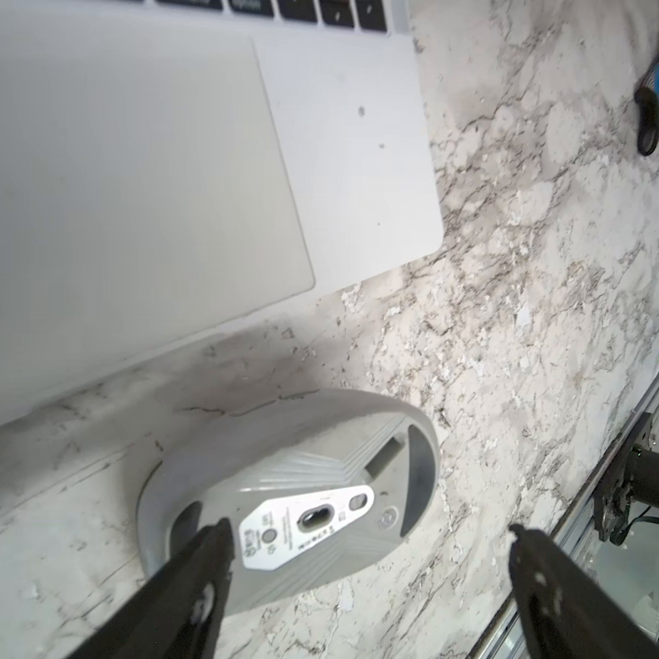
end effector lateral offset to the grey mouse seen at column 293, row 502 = Left: 2.4 cm.
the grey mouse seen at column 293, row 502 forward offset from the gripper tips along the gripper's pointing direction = 1.8 cm.
